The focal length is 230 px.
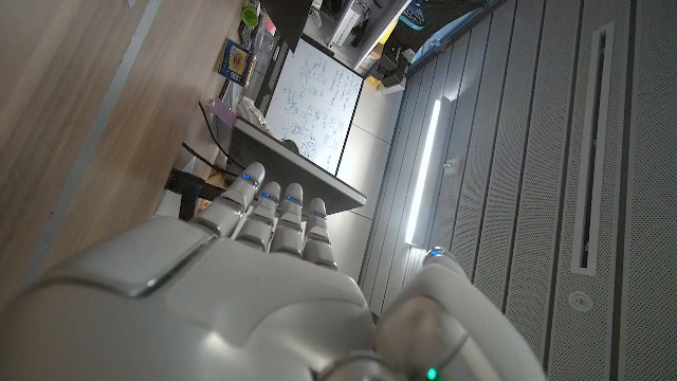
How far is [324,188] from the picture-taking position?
0.616m

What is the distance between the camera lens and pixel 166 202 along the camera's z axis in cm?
50.4

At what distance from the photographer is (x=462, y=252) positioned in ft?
5.108

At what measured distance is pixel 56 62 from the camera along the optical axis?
158mm

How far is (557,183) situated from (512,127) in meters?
0.461

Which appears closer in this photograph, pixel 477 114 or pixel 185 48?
pixel 185 48

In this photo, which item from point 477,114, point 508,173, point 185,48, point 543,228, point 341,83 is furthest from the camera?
point 341,83

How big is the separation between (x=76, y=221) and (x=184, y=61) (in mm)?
242

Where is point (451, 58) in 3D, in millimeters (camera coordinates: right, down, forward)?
(1125, -1217, 2250)

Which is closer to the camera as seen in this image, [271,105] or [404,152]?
[271,105]

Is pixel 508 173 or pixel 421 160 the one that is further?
pixel 421 160

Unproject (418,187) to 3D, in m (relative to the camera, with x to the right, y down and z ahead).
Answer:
(0.696, -0.063, 1.930)

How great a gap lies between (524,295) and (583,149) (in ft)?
2.397

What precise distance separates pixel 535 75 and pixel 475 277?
1.227 metres

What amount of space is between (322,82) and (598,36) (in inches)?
67.58

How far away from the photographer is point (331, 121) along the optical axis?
82.60 inches

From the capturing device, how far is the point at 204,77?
46.0 cm

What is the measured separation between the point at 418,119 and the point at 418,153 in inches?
15.34

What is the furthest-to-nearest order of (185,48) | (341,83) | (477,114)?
(341,83) → (477,114) → (185,48)

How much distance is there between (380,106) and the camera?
261.8cm

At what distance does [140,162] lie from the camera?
1.049 ft

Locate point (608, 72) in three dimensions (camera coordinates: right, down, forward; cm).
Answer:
(136.2, -56.6, 116.4)

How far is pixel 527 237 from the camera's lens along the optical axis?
1.258 metres
